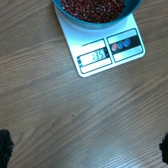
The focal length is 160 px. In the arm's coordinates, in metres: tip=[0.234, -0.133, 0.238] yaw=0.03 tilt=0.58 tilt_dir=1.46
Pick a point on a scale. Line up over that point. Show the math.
Scale: at (105, 52)
Where the gripper would land: (79, 112)
Error right in the image ≈ 0.051 m
Error up in the image ≈ 0.126 m
Image right, in the arm's axes = (cos(yaw), sin(yaw)) = (cos(0.03), sin(0.03)) = (1.000, 0.030)
Image up, in the arm's axes = (-sin(yaw), cos(yaw)) = (-0.030, 1.000)
Move = error right · image right + error up · image up = 0.051 · (1.000, 0.030) + 0.126 · (-0.030, 1.000) = (0.047, 0.128) m
Target = tip + move = (0.234, -0.133) + (0.047, 0.128) = (0.281, -0.005) m
Length of the move = √(0.047² + 0.128²) = 0.136 m
Lined up before the move (within 0.02 m)? 0.136 ≥ 0.02, so no
